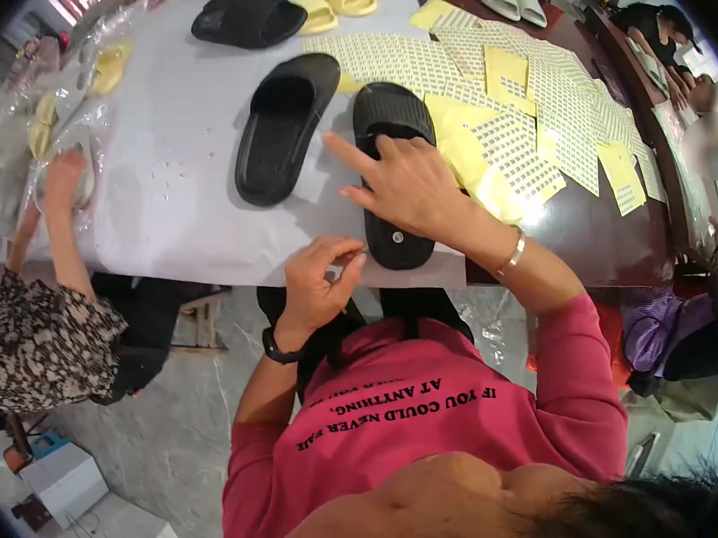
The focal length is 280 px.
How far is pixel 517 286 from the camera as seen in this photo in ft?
0.853

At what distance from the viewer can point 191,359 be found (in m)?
1.093

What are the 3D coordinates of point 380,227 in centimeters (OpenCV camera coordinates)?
(2.6, -4.9, 32.6)

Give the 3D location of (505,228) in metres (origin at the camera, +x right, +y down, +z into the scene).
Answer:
(0.145, -0.040, 0.243)

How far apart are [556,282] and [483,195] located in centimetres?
15.6

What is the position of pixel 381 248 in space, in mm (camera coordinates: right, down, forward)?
(27, -25, 332)

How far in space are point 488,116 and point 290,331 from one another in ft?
1.404

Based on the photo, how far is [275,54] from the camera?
0.352 m

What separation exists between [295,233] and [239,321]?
93.9 cm

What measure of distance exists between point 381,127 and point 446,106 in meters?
0.165

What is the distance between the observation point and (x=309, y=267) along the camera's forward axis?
0.907 feet

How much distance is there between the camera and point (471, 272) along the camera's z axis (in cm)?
33.3

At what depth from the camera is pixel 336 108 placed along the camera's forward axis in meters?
0.352

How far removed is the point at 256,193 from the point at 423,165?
0.204m

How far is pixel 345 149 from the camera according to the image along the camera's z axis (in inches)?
10.43

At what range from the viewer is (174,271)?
1.110 feet

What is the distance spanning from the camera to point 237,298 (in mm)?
1122

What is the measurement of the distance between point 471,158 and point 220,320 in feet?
3.806
